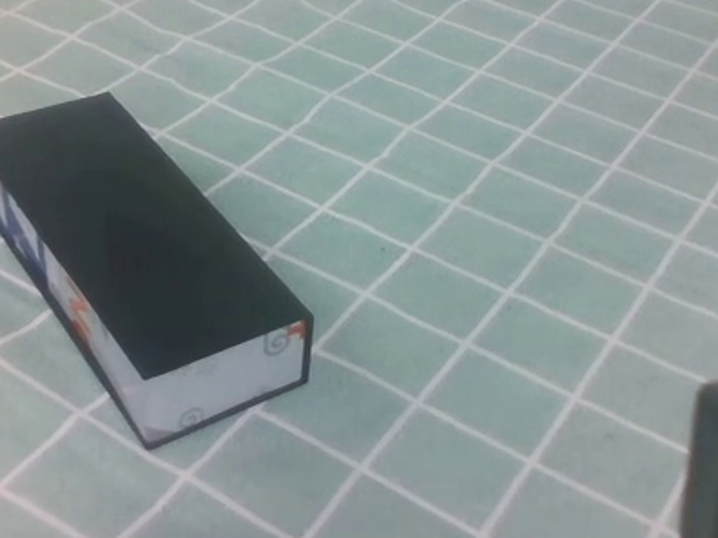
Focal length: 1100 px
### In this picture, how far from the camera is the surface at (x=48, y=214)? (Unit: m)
0.444

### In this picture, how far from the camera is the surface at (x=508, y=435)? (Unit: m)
0.437

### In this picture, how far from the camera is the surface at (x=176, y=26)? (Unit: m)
0.691

